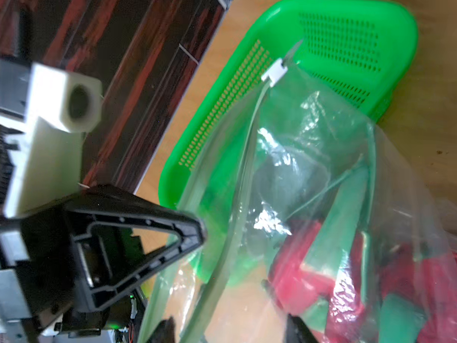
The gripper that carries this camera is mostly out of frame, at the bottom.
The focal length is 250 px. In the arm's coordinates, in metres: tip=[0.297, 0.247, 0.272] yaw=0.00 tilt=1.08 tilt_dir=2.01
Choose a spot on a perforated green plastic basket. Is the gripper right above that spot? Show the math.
Perforated green plastic basket: at (358, 47)
Spot straight below the gripper: (373, 328)
Error right in the picture ≈ 0.067 m (measured parallel to the ground, though from here the point appears left of the landing spot)
Error up in the picture ≈ 0.310 m
Picture right, in the arm's axes = (cos(yaw), sin(yaw)) = (cos(0.00), sin(0.00)) = (1.000, 0.000)
Picture up, in the arm's axes = (-sin(yaw), cos(yaw)) = (0.000, 1.000)
Move = error right × picture right + error up × picture up = 0.067 × (1.000, 0.000) + 0.310 × (0.000, 1.000) = (0.067, 0.310) m
New position = tip + move = (0.297, 0.247) + (0.067, 0.310) = (0.364, 0.557) m
Distance to move = √(0.067² + 0.310²) = 0.317 m
Lined up (within 0.02 m)? 0.317 ≥ 0.02, so no
